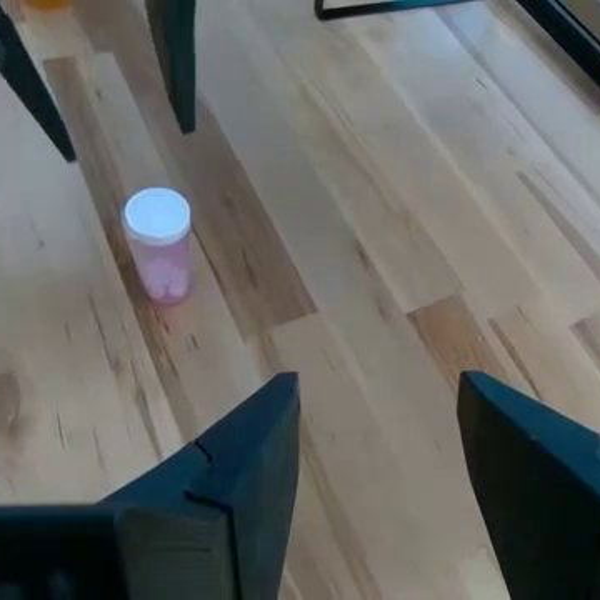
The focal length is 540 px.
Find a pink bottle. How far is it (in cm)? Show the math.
Pixel: (157, 209)
Opposite edges: (130, 246), (187, 246)
Size in the image = 187 - 130 = 57 px
Real size: about 2.4 cm
Depth = focal length * real size / size in the image = 540 * 2.4 / 57 = 22.7 cm
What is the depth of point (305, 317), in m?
0.288
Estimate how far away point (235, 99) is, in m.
0.359
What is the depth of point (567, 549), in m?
0.066
